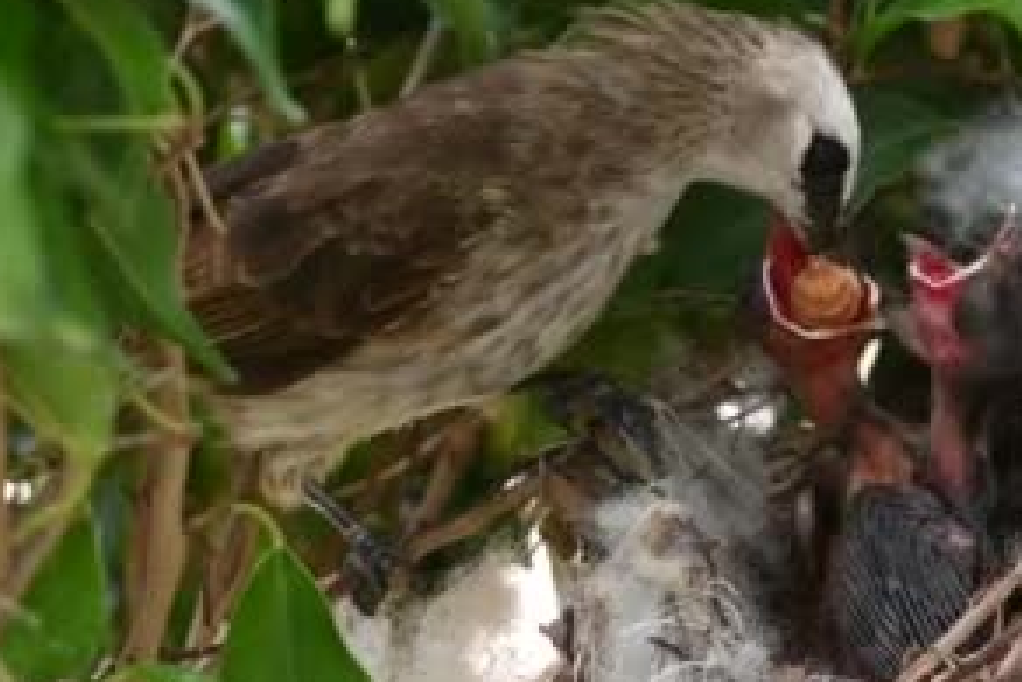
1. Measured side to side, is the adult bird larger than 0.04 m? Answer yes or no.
Yes.
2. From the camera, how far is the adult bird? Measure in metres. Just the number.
0.780
